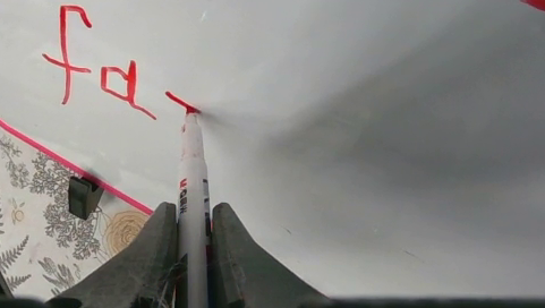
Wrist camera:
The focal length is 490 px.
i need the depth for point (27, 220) 32.6 cm
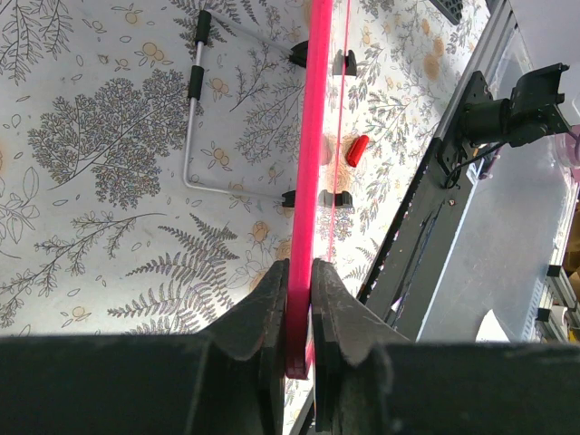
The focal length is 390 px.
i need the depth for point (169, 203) 31.8 cm
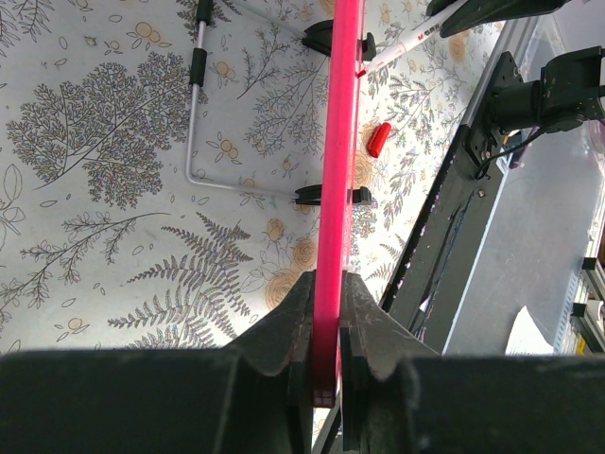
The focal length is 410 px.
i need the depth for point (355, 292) 11.4 cm
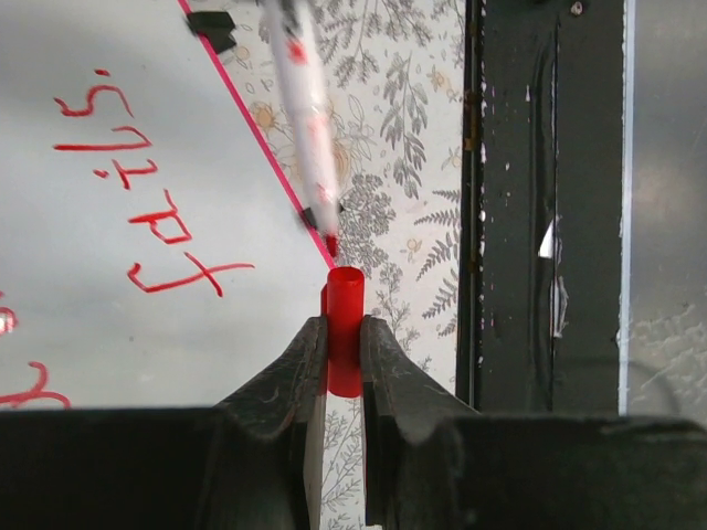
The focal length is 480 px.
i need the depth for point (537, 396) 38.1 cm
